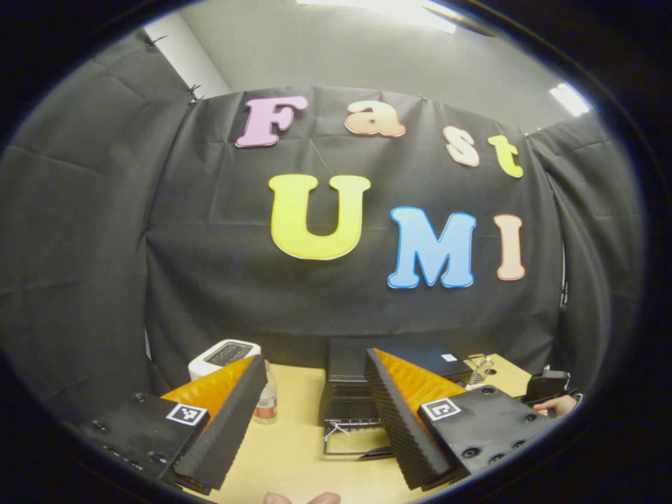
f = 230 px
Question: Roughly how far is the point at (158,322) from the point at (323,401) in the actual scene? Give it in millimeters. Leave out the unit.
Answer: 781

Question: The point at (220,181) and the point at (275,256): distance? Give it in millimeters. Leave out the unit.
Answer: 410

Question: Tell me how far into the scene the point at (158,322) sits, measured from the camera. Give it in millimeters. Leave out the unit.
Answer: 682

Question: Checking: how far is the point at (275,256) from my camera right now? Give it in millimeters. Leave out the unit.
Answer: 745

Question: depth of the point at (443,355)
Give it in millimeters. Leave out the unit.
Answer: 483

